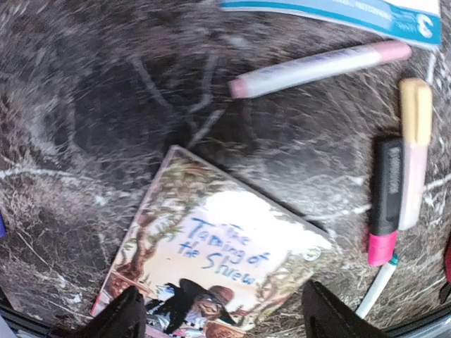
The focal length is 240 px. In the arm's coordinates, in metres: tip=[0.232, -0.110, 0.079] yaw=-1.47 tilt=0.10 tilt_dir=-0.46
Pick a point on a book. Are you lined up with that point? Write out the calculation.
Book: pixel (215, 256)
Where the gripper would land: (218, 221)
Gap right in the picture: about -0.003 m
Gap up in the picture: about -0.028 m
Picture right, in the arm's axes = (cos(yaw), sin(yaw)) = (cos(-1.47), sin(-1.47)) = (0.101, -0.995)
Picture up, in the arm's axes = (-sin(yaw), cos(yaw)) = (0.995, 0.101)
Move = gap right * picture right + gap up * picture up = -0.003 * (0.101, -0.995) + (-0.028) * (0.995, 0.101) = (-0.028, 0.000) m
Target = tip + move = (0.232, -0.110) + (-0.028, 0.000) = (0.204, -0.110) m
Distance to move = sqrt((-0.028)^2 + 0.000^2) = 0.028 m
Lined up (within 0.02 m)? 0.028 >= 0.02, so no
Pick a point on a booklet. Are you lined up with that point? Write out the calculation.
Booklet: pixel (381, 19)
Where the gripper would land: (218, 221)
Gap right in the picture: about 0.105 m
Gap up in the picture: about 0.134 m
Picture right, in the arm's axes = (cos(yaw), sin(yaw)) = (cos(-1.47), sin(-1.47)) = (0.101, -0.995)
Picture up, in the arm's axes = (-sin(yaw), cos(yaw)) = (0.995, 0.101)
Move = gap right * picture right + gap up * picture up = 0.105 * (0.101, -0.995) + 0.134 * (0.995, 0.101) = (0.144, -0.091) m
Target = tip + move = (0.232, -0.110) + (0.144, -0.091) = (0.376, -0.201) m
Distance to move = sqrt(0.144^2 + (-0.091)^2) = 0.170 m
Lined up (within 0.02 m)? 0.170 >= 0.02, so no
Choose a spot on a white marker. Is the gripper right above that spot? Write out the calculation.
White marker: pixel (258, 82)
Where the gripper would land: (218, 221)
Gap right in the picture: about 0.023 m
Gap up in the picture: about 0.085 m
Picture right, in the arm's axes = (cos(yaw), sin(yaw)) = (cos(-1.47), sin(-1.47)) = (0.101, -0.995)
Picture up, in the arm's axes = (-sin(yaw), cos(yaw)) = (0.995, 0.101)
Move = gap right * picture right + gap up * picture up = 0.023 * (0.101, -0.995) + 0.085 * (0.995, 0.101) = (0.087, -0.014) m
Target = tip + move = (0.232, -0.110) + (0.087, -0.014) = (0.319, -0.124) m
Distance to move = sqrt(0.087^2 + (-0.014)^2) = 0.088 m
Lined up (within 0.02 m)? 0.088 >= 0.02, so no
